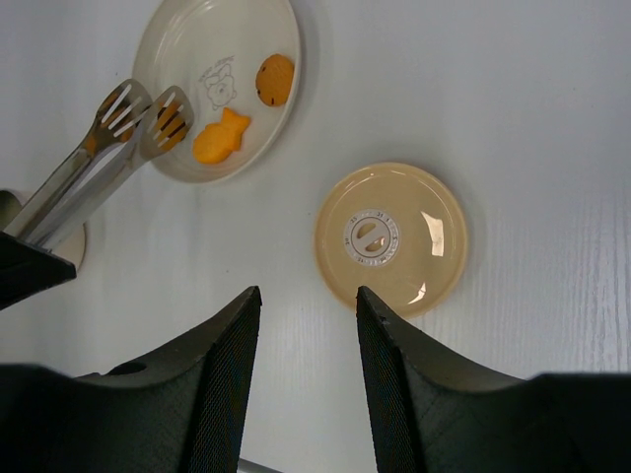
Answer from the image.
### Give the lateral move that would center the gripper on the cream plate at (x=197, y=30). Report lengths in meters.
0.111 left

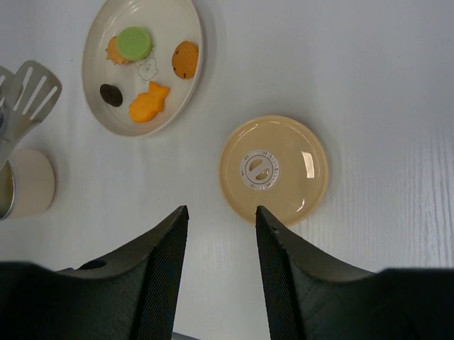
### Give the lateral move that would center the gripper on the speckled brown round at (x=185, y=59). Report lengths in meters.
0.044 left

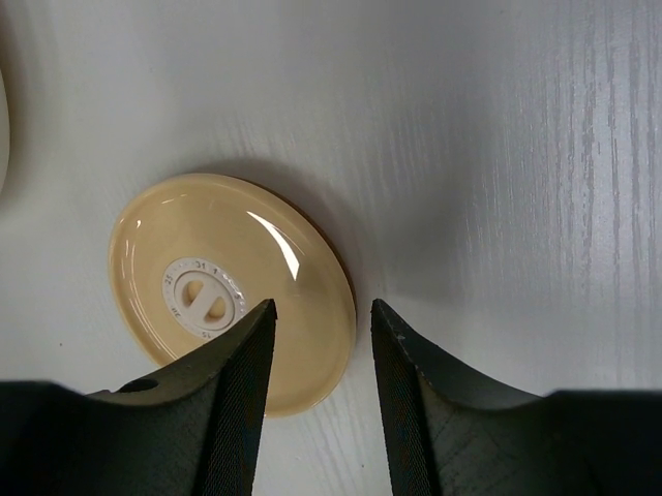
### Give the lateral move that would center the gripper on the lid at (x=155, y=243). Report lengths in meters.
0.071 left

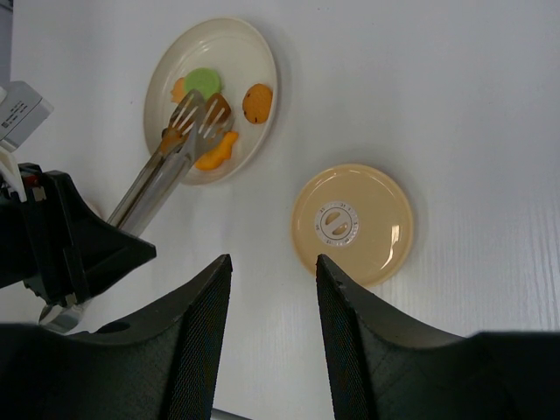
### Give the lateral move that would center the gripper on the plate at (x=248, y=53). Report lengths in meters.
0.030 left

